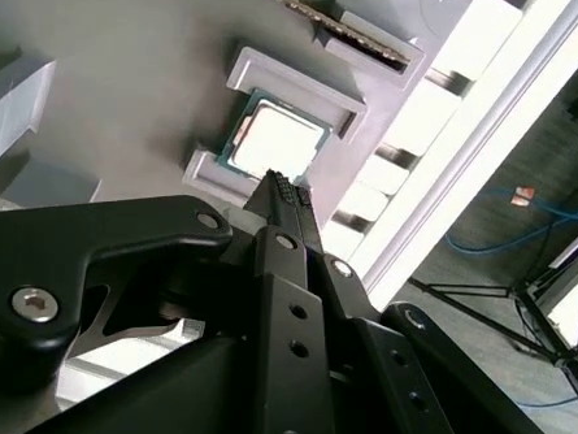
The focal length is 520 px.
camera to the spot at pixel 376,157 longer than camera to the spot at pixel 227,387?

Yes

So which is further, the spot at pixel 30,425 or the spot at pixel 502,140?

The spot at pixel 502,140.

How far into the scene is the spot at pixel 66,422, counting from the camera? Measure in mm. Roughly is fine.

Depth: 59 millimeters.

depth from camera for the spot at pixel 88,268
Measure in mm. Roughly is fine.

The spot at pixel 88,268 sits about 83 millimeters away.

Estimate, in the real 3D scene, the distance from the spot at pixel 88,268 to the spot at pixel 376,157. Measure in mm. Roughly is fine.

approx 185 millimeters

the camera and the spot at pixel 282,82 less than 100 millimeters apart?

No

